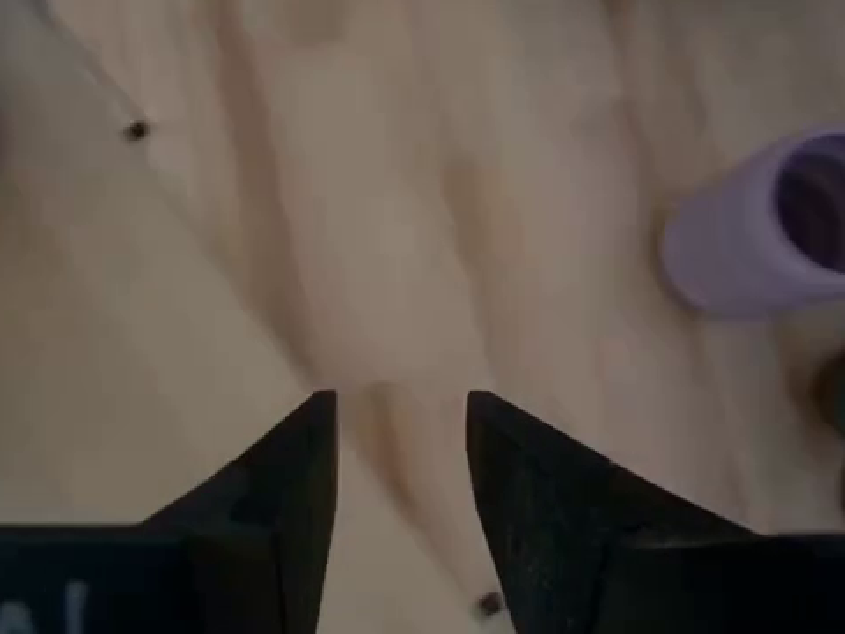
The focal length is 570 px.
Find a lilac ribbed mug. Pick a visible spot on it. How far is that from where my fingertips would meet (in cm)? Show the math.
Where the fingertips would meet: pixel (412, 422), depth: about 11.0 cm
Lilac ribbed mug: pixel (838, 229), depth: about 31.9 cm
Forward = object depth - fingertip depth = 31.9 - 11.0 = 20.9 cm
Right of the fingertips: about 26.1 cm
Down from the fingertips: about -7.2 cm
Total distance = sqrt(forward^2 + right^2 + down^2) = sqrt(20.9^2 + 26.1^2 + (-7.2)^2) = 34.2 cm
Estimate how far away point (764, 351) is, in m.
0.373
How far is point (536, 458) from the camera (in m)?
0.076
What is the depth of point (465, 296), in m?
0.380
